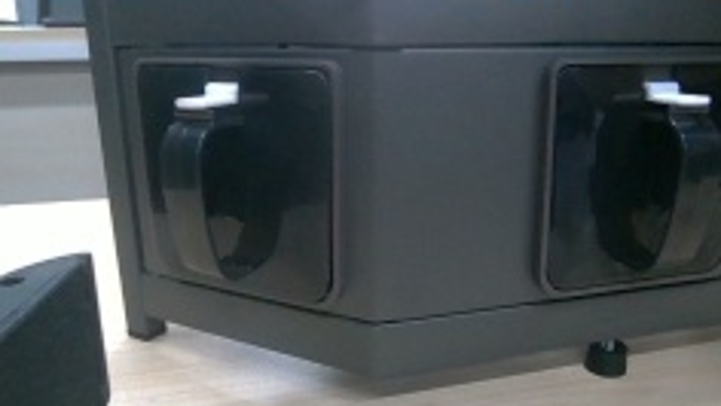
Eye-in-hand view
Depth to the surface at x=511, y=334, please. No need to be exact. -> Around 8 inches.
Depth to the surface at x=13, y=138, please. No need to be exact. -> Around 56 inches.
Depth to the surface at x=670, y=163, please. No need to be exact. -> Around 7 inches.
